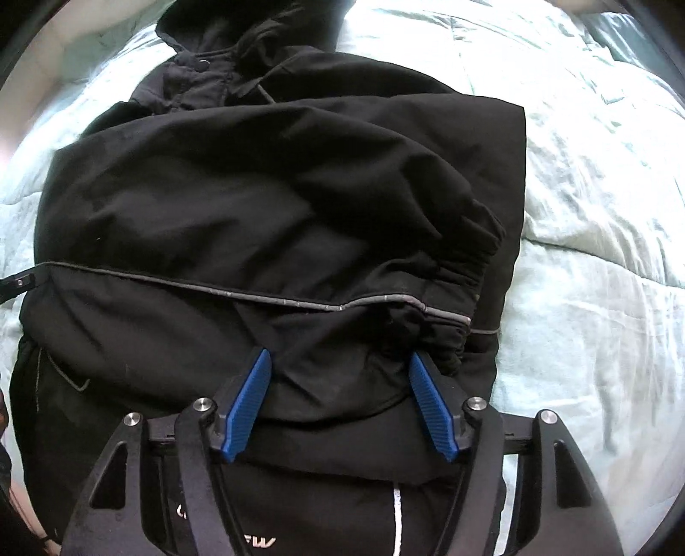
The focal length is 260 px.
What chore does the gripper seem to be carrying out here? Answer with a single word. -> Folding
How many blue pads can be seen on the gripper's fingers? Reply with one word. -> Two
Distance of the gathered sleeve cuff at pixel [463, 274] from the lens? No need to be exact. -> Approximately 102 millimetres.
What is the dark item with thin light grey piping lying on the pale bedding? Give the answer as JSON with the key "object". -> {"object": "jacket"}
Estimate how far from the lens point [135, 387] is. No need to be exact. -> Approximately 95 millimetres.
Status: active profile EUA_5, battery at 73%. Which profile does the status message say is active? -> The active profile is EUA_5.
